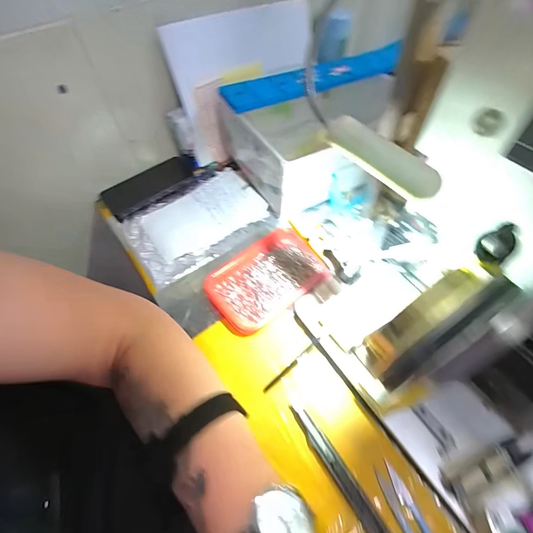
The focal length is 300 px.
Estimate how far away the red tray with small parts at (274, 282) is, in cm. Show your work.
Edge pixels: (219, 316), (312, 248)
True size: about 16.1 cm
Size in the image = sqrt((312 - 219)^2 + (316 - 248)^2) = 115 px
Distance from the camera = focal length * true size / size in the image = 300 * 16.1 / 115 = 42.0 cm
